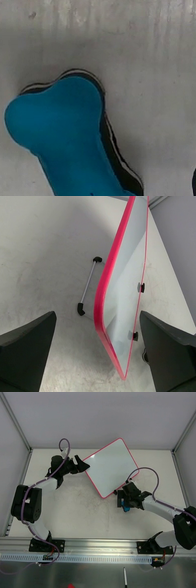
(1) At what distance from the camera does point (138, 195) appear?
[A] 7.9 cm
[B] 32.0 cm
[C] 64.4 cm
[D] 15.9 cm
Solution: [D] 15.9 cm
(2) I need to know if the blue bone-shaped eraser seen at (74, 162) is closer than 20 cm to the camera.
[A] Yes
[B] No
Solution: [A] Yes
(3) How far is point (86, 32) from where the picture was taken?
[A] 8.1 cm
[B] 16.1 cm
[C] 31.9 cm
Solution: [B] 16.1 cm
